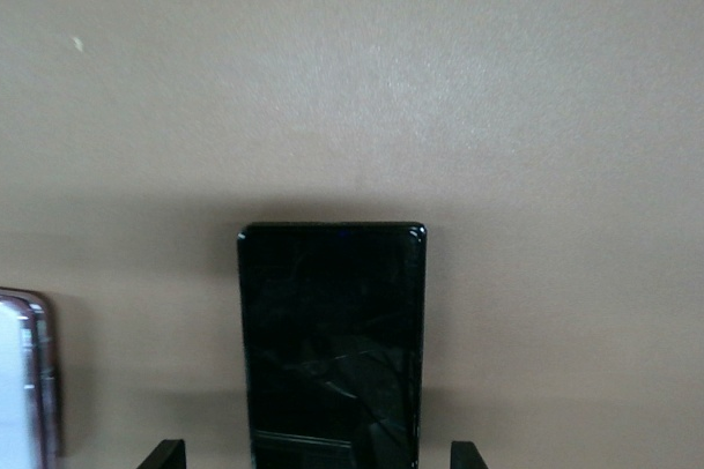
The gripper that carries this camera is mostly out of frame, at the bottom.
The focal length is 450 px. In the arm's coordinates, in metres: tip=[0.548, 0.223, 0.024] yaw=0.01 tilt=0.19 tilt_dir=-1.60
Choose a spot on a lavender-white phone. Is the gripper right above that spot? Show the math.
Lavender-white phone: pixel (9, 387)
Spot straight below the gripper: (320, 431)
Offset right in the image ≈ -0.123 m
Offset up in the image ≈ 0.020 m
Image right, in the arm's axes = (cos(yaw), sin(yaw)) = (cos(0.01), sin(0.01)) = (1.000, 0.010)
Image up, in the arm's axes = (-sin(yaw), cos(yaw)) = (-0.010, 1.000)
Move = offset right * image right + offset up * image up = -0.123 * (1.000, 0.010) + 0.020 * (-0.010, 1.000) = (-0.123, 0.019) m
New position = tip + move = (0.548, 0.223) + (-0.123, 0.019) = (0.425, 0.242) m
Length of the move = sqrt((-0.123)^2 + 0.019^2) = 0.124 m
Lined up (within 0.02 m)? 0.124 >= 0.02, so no
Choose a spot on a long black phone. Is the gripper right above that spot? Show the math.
Long black phone: pixel (332, 382)
Spot straight below the gripper: (320, 431)
Offset right in the image ≈ 0.005 m
Offset up in the image ≈ 0.021 m
Image right, in the arm's axes = (cos(yaw), sin(yaw)) = (cos(0.01), sin(0.01)) = (1.000, 0.010)
Image up, in the arm's axes = (-sin(yaw), cos(yaw)) = (-0.010, 1.000)
Move = offset right * image right + offset up * image up = 0.005 * (1.000, 0.010) + 0.021 * (-0.010, 1.000) = (0.005, 0.021) m
New position = tip + move = (0.548, 0.223) + (0.005, 0.021) = (0.553, 0.244) m
Length of the move = sqrt(0.005^2 + 0.021^2) = 0.022 m
Lined up (within 0.02 m)? 0.022 >= 0.02, so no
